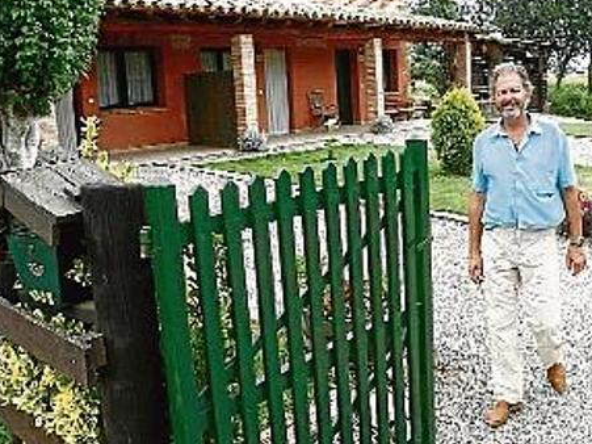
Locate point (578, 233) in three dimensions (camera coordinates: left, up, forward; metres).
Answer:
(-1.42, -0.06, 3.85)

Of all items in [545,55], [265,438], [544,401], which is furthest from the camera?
[545,55]

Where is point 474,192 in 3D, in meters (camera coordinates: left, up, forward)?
(-0.91, 0.15, 3.95)

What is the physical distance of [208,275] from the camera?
2511 millimetres

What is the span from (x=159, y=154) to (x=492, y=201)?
12.5 meters

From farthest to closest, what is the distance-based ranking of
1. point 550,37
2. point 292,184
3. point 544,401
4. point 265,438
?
point 550,37 > point 544,401 > point 265,438 > point 292,184

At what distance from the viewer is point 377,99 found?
65.0 feet

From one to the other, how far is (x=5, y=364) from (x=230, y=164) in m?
11.1

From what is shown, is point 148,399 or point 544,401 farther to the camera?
point 544,401

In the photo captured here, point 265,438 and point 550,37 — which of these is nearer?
point 265,438

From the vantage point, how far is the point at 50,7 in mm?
8663

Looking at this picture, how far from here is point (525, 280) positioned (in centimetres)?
387

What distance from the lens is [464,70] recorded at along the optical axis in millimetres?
21263

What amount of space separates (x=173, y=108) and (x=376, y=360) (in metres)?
14.6

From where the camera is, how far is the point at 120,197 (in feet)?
7.48

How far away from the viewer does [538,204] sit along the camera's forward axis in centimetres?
370

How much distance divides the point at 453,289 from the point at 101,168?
4061 mm

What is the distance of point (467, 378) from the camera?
4560 millimetres

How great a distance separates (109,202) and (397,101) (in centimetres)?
2118

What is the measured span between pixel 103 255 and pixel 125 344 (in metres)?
0.29

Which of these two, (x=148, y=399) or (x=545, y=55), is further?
(x=545, y=55)

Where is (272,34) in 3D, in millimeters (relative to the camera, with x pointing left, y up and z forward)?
(513, 4138, 17342)

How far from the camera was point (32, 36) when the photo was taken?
8616 mm
